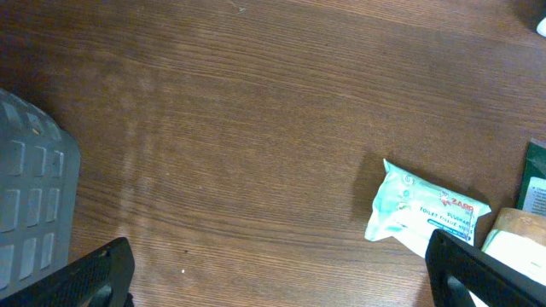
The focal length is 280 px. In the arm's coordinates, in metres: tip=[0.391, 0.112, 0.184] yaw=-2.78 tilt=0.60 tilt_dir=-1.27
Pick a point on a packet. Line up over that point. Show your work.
Packet: pixel (418, 207)
Spot straight below the gripper: (264, 213)
Gap right in the picture ≈ 0.147 m
Gap up in the picture ≈ 0.008 m
Picture right, in the arm's axes = (cos(yaw), sin(yaw)) = (cos(-2.78), sin(-2.78)) = (-0.935, -0.354)
Picture up, in the arm's axes = (-sin(yaw), cos(yaw)) = (0.354, -0.935)
Move = gap right * picture right + gap up * picture up = 0.147 * (-0.935, -0.354) + 0.008 * (0.354, -0.935) = (-0.135, -0.060) m
Target = tip + move = (0.391, 0.112) + (-0.135, -0.060) = (0.256, 0.052) m
Distance to move = sqrt((-0.135)^2 + (-0.060)^2) = 0.148 m
Lined up before moving (within 0.02 m)? 0.148 >= 0.02, so no
